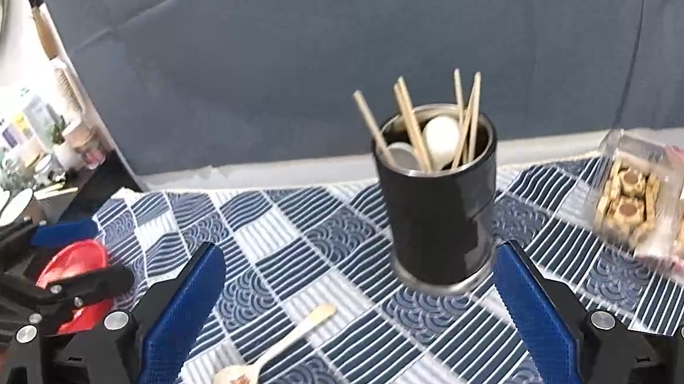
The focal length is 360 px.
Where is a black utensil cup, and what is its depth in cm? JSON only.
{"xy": [442, 211], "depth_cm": 27.6}
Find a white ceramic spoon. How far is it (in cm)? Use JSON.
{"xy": [233, 383], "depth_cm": 29.5}
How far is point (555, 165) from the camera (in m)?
0.437
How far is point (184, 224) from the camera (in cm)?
52.2
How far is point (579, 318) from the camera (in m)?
0.069
